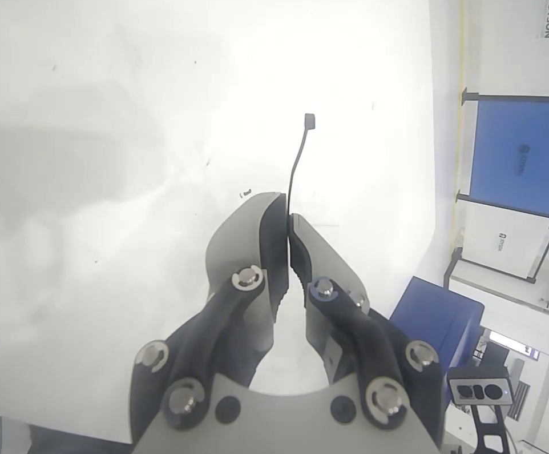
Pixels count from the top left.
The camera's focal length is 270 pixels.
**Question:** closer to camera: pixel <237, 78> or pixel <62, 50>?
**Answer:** pixel <62, 50>

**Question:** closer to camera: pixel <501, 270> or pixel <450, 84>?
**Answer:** pixel <450, 84>

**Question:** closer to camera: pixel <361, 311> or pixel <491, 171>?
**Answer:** pixel <361, 311>

